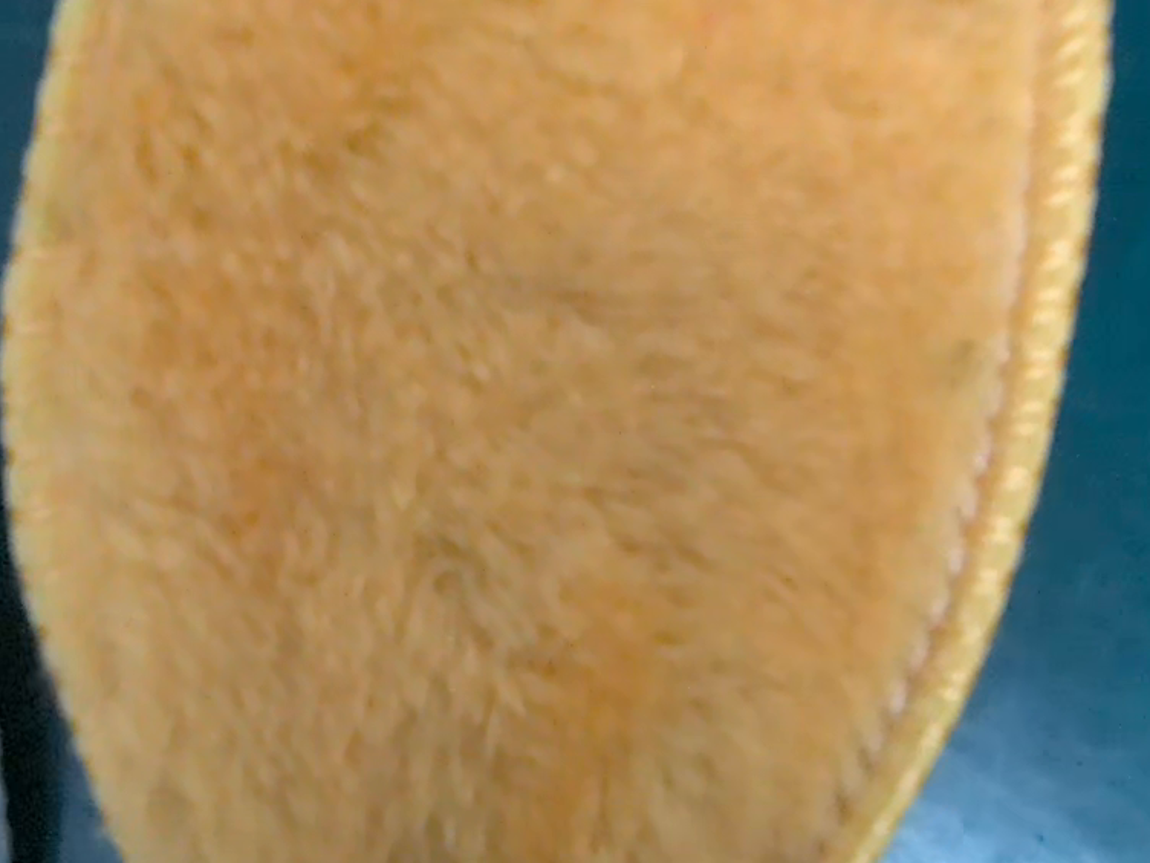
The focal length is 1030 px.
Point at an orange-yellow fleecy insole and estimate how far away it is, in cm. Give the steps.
Pixel: (546, 265)
Opposite edges: (10, 474), (1028, 510)
Size in the image = sqrt((1028 - 10)**2 + (510 - 474)**2) = 1019 px
Real size ~ 8.2 cm
Depth = focal length * real size / size in the image = 1030 * 8.2 / 1019 = 8.3 cm
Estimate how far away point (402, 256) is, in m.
0.080
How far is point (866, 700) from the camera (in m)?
0.082
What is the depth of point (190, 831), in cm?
8.4
